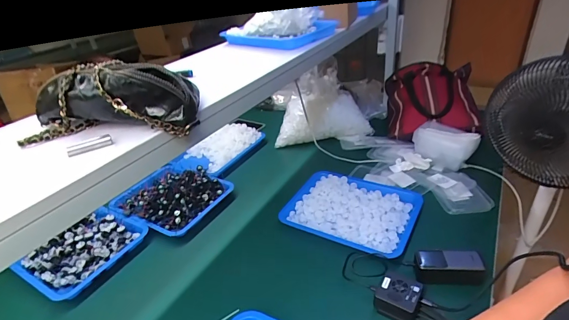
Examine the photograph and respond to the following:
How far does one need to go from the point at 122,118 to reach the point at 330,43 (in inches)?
20.66

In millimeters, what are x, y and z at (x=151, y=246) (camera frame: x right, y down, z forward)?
(-350, 228, 860)

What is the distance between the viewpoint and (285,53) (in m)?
0.764

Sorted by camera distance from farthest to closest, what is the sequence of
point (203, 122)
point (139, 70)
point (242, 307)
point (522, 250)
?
point (522, 250) > point (242, 307) > point (203, 122) > point (139, 70)

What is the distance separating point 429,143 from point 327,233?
43.8 cm

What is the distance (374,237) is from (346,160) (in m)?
0.317

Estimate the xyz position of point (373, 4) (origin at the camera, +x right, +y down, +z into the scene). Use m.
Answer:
(0.256, -0.449, 0.943)

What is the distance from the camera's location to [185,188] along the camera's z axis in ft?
3.065

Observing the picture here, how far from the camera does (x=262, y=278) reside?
2.564 feet

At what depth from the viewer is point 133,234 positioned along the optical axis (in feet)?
2.891

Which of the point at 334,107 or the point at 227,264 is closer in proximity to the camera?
the point at 227,264

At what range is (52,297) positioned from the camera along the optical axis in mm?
747

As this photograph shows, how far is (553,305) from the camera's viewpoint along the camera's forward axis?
0.303 meters

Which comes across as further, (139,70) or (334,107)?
(334,107)

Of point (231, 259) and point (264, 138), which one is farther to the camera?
point (264, 138)

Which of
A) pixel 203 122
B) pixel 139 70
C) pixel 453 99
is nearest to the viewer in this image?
pixel 139 70

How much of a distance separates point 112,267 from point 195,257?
20.3cm

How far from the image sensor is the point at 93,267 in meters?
0.805

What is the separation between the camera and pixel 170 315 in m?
0.728

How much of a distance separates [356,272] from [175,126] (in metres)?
0.517

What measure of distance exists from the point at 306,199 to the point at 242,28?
1.571ft

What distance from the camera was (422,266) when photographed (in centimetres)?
68.1

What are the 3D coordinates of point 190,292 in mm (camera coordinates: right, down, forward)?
(-215, 302, 745)
